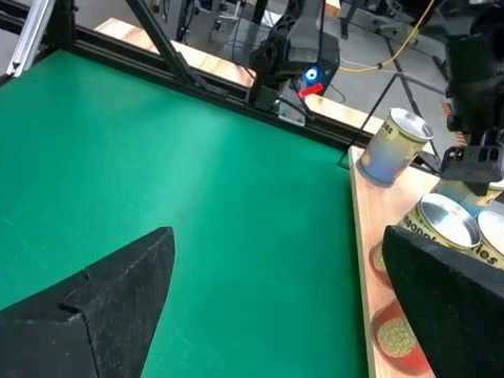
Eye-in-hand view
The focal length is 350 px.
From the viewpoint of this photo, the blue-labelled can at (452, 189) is 14.7 inches away.
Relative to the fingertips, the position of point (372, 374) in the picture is lower.
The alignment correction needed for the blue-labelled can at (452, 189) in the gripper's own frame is 8.0 inches right and 3.0 inches down.
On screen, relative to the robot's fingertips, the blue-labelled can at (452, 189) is higher.
